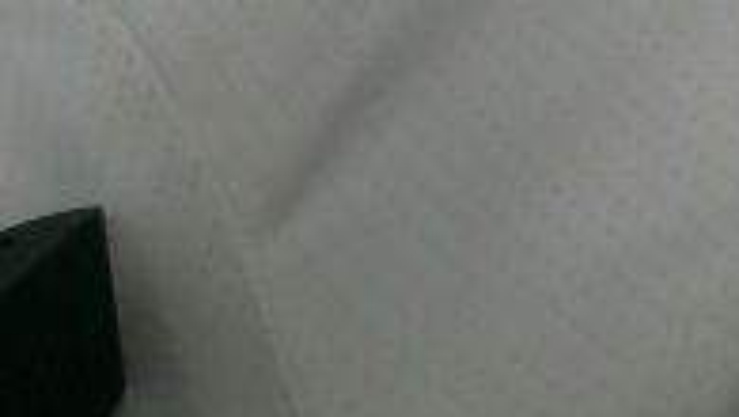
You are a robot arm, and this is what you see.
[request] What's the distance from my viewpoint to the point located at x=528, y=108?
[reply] 13.1 centimeters.
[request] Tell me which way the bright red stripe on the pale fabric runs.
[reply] There is no bright red stripe on the fabric, only a thin pale line like a seam or edge that curves down from the upper left toward the bottom.
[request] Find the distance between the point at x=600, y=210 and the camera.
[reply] 12.7 centimeters.
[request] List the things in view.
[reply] A pale grey speckled surface that looks like fabric and a dark angular piece that is likely a gripper finger.
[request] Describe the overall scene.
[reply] A pale grey, cloth-like surface covered in faint small specks fills almost the whole view, with a soft shadowy crease and a thin curved line across it. A dark, angular shape, probably part of the gripper, juts in at the lower left. The image is dim and somewhat blurry.
